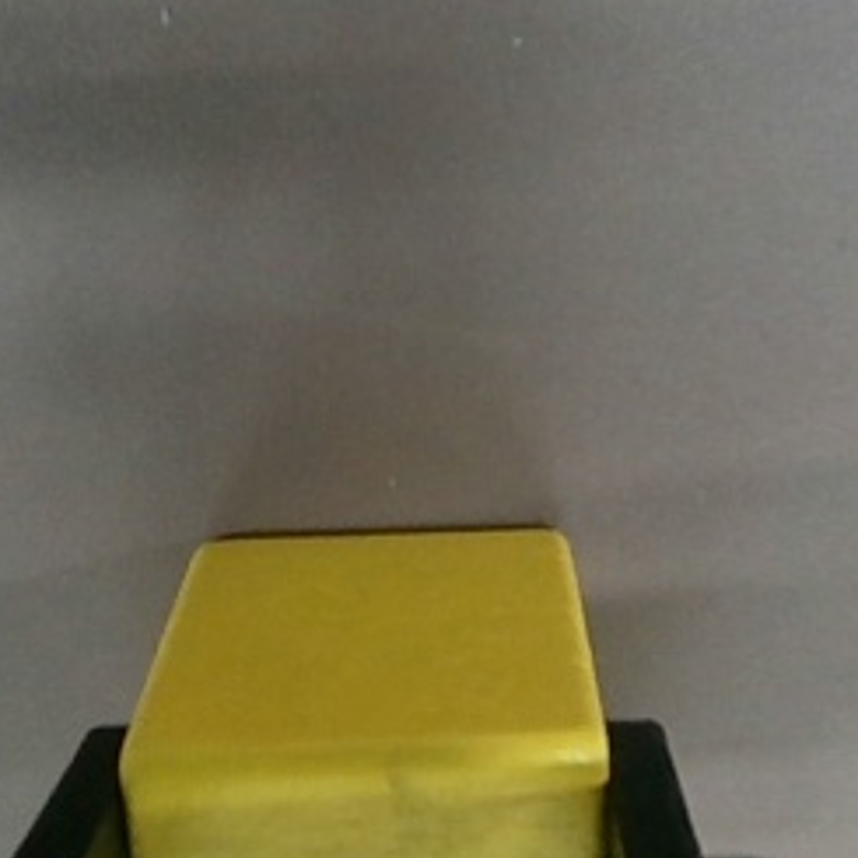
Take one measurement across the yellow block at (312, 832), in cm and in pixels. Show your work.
Actual size ≈ 4.8 cm
Opposite edges: (132, 845), (607, 812)
Apparent size = √((607 − 132)² + (845 − 812)²) = 476 px
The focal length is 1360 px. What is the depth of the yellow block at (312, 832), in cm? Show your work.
Depth = focal length × actual size ÷ apparent size = 1360 × 4.8 ÷ 476 = 13.7 cm
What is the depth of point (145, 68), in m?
0.16
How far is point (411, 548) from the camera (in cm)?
17.6
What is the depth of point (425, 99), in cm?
16.4
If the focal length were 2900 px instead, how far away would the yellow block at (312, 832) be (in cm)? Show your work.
Depth = focal length × actual size ÷ apparent size = 2900 × 4.8 ÷ 476 = 29.2 cm
